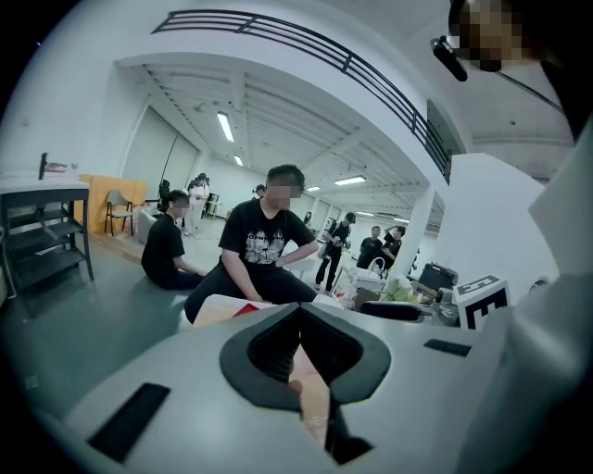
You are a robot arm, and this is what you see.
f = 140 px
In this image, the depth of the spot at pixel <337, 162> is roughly three hundred twenty centimetres.
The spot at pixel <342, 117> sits one hundred sixty-four centimetres from the camera.
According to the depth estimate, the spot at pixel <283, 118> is two hundred ten centimetres from the camera.
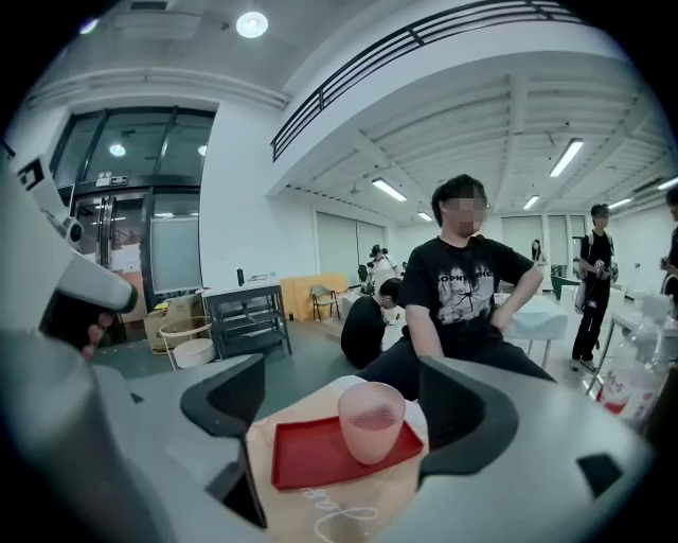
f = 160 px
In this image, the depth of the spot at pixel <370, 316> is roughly one hundred nineteen centimetres.
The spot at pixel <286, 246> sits three hundred ten centimetres from the camera.
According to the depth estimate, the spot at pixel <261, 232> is two hundred seventy-two centimetres from the camera.
